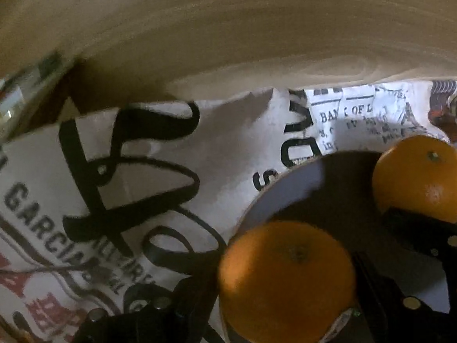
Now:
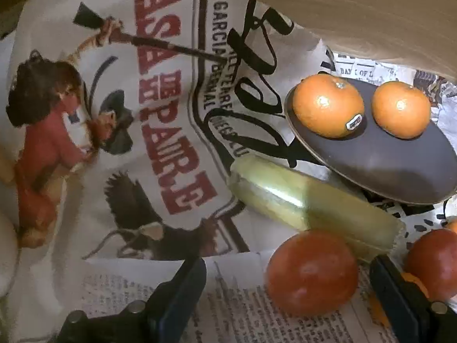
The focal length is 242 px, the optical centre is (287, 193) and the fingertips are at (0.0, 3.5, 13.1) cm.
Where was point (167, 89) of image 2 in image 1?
[56, 316]
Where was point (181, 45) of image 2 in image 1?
[24, 270]
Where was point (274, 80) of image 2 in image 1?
[202, 204]
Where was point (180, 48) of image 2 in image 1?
[28, 271]
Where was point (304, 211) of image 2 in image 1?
out of view
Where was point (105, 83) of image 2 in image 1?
[1, 308]
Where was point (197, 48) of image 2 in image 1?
[45, 266]
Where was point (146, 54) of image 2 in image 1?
[7, 281]
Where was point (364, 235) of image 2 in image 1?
out of view
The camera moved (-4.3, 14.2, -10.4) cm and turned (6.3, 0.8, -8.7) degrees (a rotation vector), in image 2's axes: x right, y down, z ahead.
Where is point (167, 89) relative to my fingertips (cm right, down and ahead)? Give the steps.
In image 1: (56, 316)
Lens distortion: too large to triangulate
Depth by eye ~ 17.0 cm
Right of the camera ~ -10.0 cm
Down from the camera ~ -8.7 cm
Offset = (right, down, depth) - fingertips = (-10.0, -8.7, 17.0) - (0.0, 3.5, 13.1) = (-10.0, -12.2, 3.9) cm
Between the fingers? no
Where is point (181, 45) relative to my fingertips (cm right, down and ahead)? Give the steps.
In image 1: (24, 270)
Lens distortion: too large to triangulate
Depth by eye ~ 15.4 cm
Right of the camera ~ -8.6 cm
Down from the camera ~ -11.9 cm
Offset = (right, down, depth) - fingertips = (-8.6, -11.9, 15.4) - (0.0, 3.5, 13.1) = (-8.6, -15.4, 2.3) cm
Between the fingers? no
